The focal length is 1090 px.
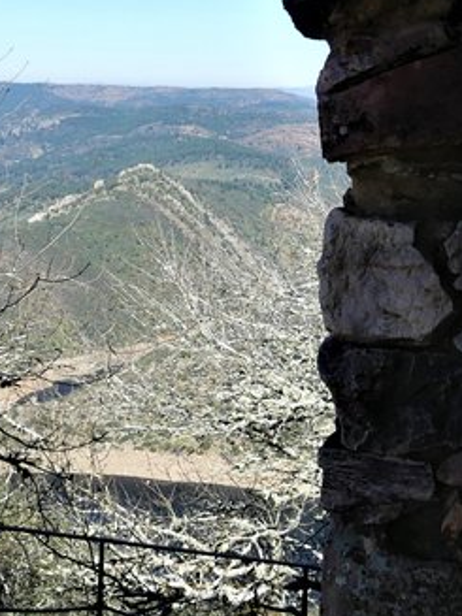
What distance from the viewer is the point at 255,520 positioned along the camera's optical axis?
27.7 feet

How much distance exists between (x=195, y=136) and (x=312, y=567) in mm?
15439

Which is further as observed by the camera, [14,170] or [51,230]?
[14,170]

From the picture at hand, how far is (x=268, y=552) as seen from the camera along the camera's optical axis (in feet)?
26.7

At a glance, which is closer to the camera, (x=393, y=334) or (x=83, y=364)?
(x=393, y=334)

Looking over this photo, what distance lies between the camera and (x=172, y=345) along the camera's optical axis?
959 centimetres

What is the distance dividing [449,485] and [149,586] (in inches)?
230

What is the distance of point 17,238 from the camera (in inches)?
292

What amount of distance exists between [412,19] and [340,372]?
0.54m

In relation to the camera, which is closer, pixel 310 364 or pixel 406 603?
pixel 406 603

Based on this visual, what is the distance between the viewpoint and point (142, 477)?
10063 millimetres

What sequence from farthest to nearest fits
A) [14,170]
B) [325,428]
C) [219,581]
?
[14,170]
[325,428]
[219,581]

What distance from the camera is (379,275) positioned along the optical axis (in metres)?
1.68

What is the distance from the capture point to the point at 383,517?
1690 millimetres

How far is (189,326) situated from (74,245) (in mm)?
1843

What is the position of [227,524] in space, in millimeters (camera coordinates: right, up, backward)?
(-45, -1585, -8419)

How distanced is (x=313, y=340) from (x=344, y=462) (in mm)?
7657

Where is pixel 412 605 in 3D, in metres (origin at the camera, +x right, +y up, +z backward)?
(0.25, -0.42, -1.68)

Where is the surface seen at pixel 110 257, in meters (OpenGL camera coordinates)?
(-1.22, 0.52, -11.06)

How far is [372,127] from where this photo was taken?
5.40 ft

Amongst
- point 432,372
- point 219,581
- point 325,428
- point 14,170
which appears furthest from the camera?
point 14,170

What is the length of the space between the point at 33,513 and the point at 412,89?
699 centimetres

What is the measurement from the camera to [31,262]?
7.55m
